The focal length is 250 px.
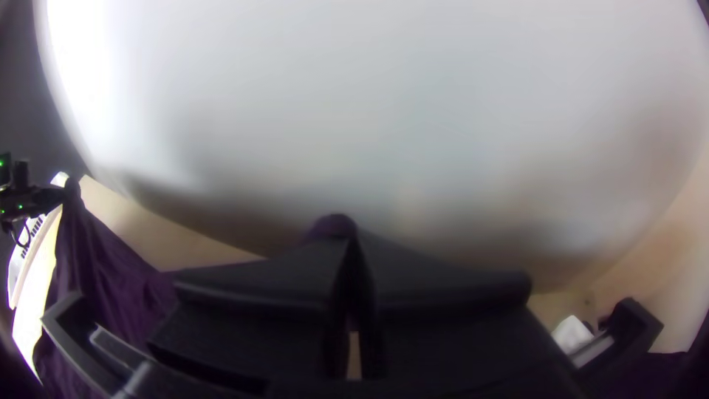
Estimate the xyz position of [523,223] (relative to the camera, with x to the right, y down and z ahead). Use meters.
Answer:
(0.228, 0.073, 0.283)

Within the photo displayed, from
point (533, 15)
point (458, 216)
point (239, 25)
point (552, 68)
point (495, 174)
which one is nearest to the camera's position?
point (533, 15)

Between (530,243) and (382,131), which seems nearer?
(382,131)

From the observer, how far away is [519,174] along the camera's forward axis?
0.24m

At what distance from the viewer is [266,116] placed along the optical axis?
0.26 meters

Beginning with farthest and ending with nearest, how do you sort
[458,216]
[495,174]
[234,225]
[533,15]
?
[234,225] > [458,216] > [495,174] > [533,15]

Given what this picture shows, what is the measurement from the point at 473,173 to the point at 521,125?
0.07 metres

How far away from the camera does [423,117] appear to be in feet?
0.74

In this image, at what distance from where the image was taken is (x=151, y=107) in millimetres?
299

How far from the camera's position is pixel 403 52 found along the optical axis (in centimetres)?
19.1

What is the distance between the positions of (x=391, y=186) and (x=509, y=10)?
220 mm

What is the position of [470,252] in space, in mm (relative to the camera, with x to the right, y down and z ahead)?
(172, 124, 336)

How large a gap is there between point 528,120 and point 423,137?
109mm

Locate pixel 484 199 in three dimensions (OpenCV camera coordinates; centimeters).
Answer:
(15.4, 3.6, 27.3)

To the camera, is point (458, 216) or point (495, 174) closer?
point (495, 174)

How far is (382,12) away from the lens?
172 millimetres

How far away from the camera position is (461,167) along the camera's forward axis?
0.825 feet

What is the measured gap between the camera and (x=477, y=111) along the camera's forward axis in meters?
0.21

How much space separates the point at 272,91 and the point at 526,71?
9.54 inches

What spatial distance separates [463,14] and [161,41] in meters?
0.33

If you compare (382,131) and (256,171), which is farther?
(256,171)

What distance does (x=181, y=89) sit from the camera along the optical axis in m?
0.26

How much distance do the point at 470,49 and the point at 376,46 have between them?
0.08 m
